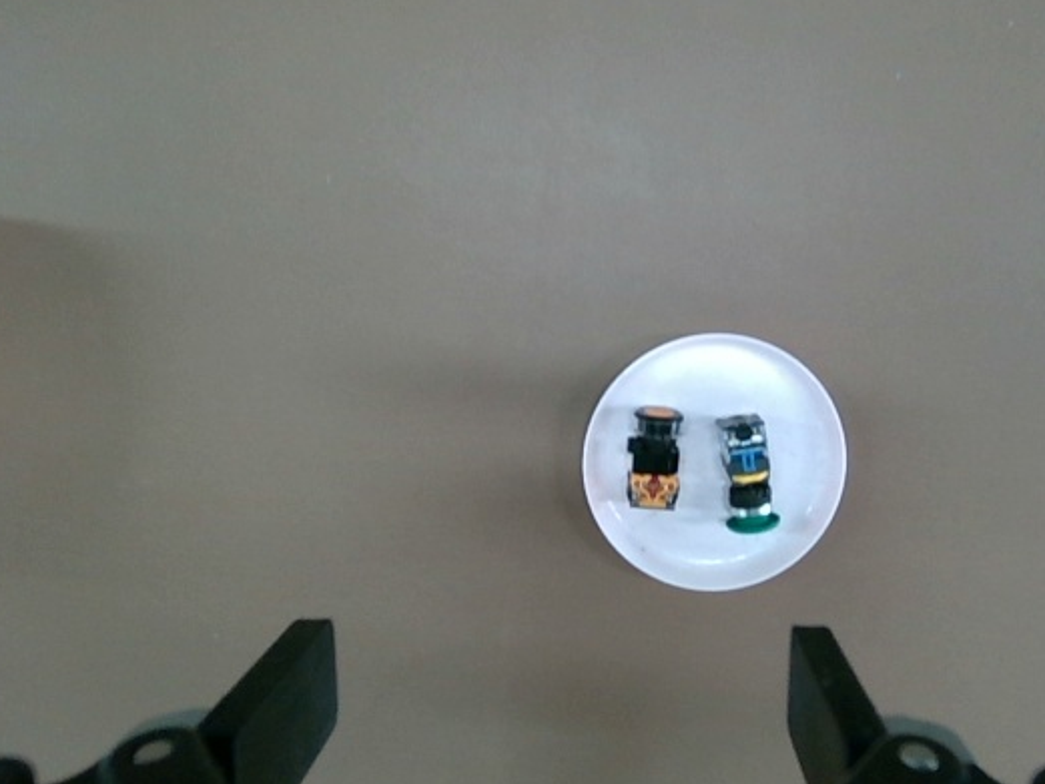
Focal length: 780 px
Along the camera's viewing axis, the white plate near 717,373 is 55.2 cm out.
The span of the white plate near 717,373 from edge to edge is 18.6 cm.
